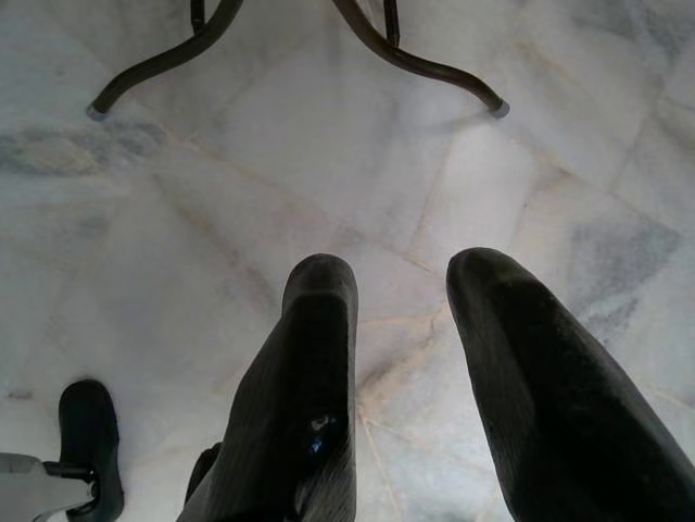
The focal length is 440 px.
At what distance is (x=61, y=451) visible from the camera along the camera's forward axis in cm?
58.8

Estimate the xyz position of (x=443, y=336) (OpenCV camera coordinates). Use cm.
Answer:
(14.6, 12.2, 66.3)

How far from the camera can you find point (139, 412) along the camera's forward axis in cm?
62.5

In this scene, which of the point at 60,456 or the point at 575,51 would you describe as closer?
the point at 60,456

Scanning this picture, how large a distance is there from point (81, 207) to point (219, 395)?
1.139 feet

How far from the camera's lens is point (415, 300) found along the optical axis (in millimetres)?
667

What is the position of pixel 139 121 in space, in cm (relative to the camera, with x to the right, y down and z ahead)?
(-31.9, -20.7, 66.8)

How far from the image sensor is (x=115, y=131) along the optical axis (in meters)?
0.664

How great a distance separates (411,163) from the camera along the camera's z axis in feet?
2.262

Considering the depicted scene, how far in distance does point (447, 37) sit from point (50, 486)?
2.735ft

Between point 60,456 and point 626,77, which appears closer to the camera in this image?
point 60,456

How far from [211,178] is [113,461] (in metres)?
0.425

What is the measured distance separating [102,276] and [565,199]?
28.53 inches

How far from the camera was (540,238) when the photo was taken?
0.692 m

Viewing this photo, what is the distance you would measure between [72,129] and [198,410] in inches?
18.21

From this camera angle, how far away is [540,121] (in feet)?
2.346

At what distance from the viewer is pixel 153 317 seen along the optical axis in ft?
2.093

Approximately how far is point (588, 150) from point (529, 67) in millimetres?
169

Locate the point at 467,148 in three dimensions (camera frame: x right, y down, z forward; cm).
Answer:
(19.3, -17.2, 69.9)

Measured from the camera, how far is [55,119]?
66.1cm
